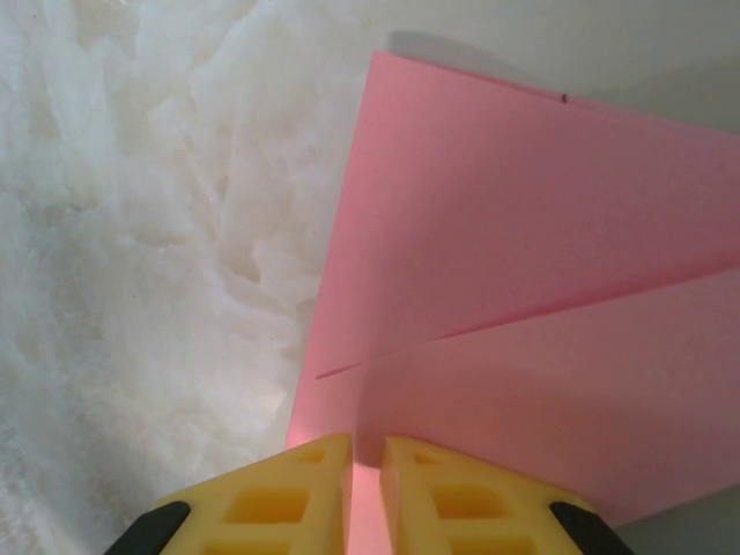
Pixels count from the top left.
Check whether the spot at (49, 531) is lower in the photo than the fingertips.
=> Yes.
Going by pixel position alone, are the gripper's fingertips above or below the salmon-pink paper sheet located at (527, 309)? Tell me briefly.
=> The gripper's fingertips appear below the salmon-pink paper sheet located at (527, 309) in the picture.
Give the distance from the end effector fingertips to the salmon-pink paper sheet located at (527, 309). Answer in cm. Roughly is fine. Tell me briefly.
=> It measures 5 centimeters.
